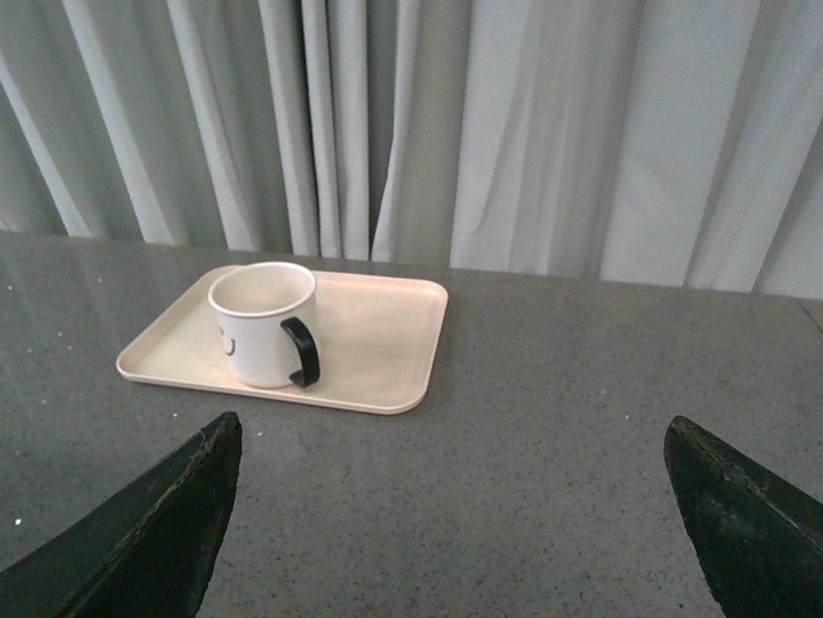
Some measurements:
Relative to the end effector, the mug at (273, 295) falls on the left.
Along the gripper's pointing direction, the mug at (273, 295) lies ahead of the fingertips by 14.5 inches.
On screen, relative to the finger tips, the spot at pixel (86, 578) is lower.
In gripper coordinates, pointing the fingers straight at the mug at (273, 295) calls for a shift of 5.7 inches left and 6.5 inches down.
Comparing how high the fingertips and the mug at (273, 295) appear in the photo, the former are lower.
